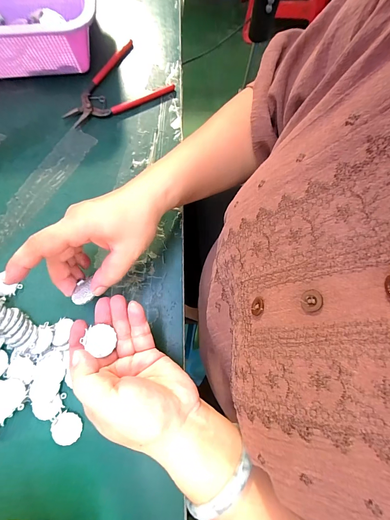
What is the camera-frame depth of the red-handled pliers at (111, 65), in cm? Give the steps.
Edges: (62, 116), (133, 48)
Actual span parallel to the image plane: about 13.6 cm
Span in the image = sqrt((133 - 62)^2 + (116 - 48)^2) = 98 px
Focal length: about 270 px
Distance = focal length * actual span / span in the image = 270 * 13.6 / 98 = 37.5 cm
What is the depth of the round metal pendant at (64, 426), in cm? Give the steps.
Edges: (66, 410), (66, 446)
Actual span parallel to the image plane: about 3.5 cm
Span in the image = 446 - 410 = 36 px
Distance = focal length * actual span / span in the image = 270 * 3.5 / 36 = 26.2 cm
